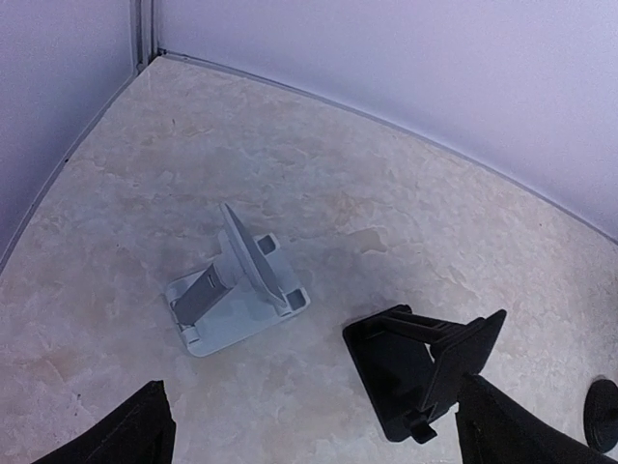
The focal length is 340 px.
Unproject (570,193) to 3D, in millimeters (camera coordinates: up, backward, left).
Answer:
(72, -505, -485)

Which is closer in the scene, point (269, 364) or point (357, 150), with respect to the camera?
point (269, 364)

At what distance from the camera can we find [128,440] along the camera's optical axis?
2.62 inches

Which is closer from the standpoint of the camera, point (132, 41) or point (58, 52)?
point (58, 52)

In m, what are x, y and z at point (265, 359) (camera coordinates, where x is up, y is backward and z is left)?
(-0.102, -0.262, 0.036)

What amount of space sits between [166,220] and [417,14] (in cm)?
36.5

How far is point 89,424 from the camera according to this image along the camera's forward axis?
19.4 cm

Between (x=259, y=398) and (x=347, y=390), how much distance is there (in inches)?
2.92

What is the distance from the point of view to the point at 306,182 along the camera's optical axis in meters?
0.361

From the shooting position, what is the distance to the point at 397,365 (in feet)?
0.919

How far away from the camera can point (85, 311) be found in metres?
0.235

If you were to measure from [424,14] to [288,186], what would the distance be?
26.7 cm

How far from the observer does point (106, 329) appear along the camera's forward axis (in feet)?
0.771

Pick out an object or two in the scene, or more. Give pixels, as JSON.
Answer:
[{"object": "silver folding stand", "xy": [238, 289]}, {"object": "black folding stand", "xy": [430, 366]}]

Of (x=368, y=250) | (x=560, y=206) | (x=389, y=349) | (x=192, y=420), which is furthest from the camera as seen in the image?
(x=560, y=206)

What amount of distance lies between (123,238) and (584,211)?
760 mm

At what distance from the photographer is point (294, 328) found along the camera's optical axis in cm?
28.1

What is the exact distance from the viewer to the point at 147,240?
282 mm
